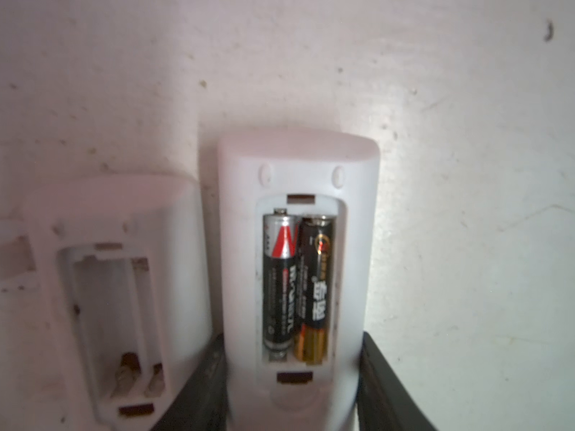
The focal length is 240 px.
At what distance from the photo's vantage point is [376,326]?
10.9 cm

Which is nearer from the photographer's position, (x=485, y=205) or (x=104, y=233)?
(x=104, y=233)

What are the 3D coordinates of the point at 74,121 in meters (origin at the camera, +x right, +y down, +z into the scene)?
(-0.073, -0.030, 0.083)

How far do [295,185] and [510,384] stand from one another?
151 millimetres

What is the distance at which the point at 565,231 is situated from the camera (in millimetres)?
107

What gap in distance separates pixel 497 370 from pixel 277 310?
123 millimetres

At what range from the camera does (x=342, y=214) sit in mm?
71

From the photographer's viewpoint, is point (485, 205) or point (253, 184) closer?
point (253, 184)

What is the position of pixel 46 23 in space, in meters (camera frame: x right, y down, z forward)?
(-0.077, -0.057, 0.077)

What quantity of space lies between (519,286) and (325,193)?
11.2 centimetres

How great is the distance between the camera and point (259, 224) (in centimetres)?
7.2

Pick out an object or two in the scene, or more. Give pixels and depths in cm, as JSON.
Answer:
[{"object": "white remote control", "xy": [298, 168], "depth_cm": 6.7}]

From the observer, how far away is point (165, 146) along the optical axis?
8.7 cm

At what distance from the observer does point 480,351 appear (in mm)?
116

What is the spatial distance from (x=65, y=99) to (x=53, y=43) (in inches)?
0.63

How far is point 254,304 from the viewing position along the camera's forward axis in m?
0.077

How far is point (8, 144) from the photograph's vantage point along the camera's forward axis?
83mm
